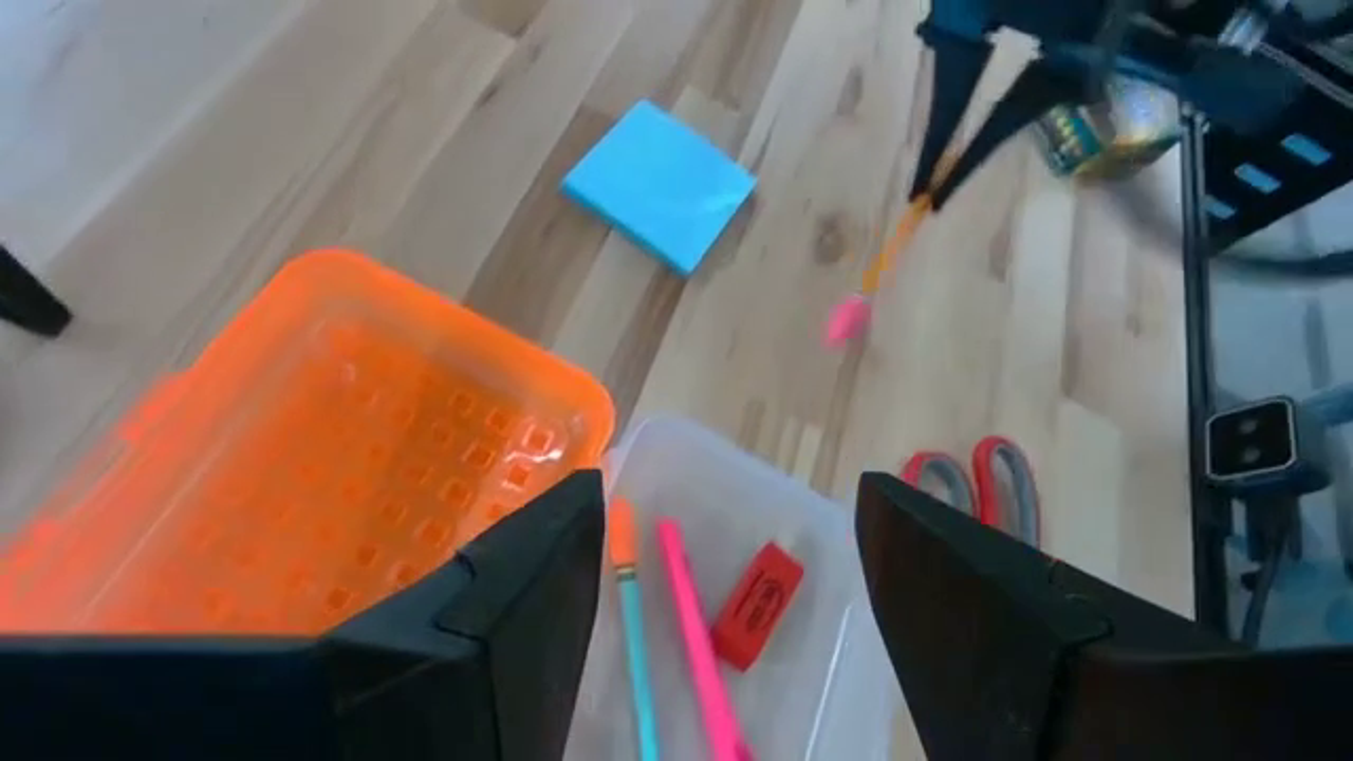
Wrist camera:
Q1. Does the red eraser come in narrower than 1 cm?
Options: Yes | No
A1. No

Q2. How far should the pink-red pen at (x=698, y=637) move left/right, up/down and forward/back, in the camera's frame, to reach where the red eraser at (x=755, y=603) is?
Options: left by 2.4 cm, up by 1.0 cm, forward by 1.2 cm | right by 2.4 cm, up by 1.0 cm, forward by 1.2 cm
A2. right by 2.4 cm, up by 1.0 cm, forward by 1.2 cm

